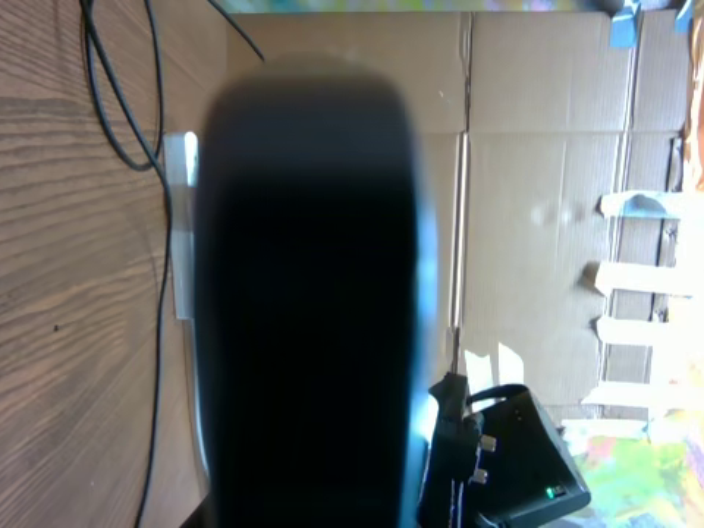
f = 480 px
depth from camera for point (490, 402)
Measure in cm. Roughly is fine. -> It's roughly 28cm from the lens.
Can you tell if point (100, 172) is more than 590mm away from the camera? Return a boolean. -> false
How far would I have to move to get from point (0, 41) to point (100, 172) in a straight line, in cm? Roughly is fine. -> Looks like 12cm.
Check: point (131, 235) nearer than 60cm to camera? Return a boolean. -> true
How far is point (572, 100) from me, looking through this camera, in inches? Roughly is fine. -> Point (572, 100) sits about 37in away.
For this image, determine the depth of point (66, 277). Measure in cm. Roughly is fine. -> The depth is 29cm.
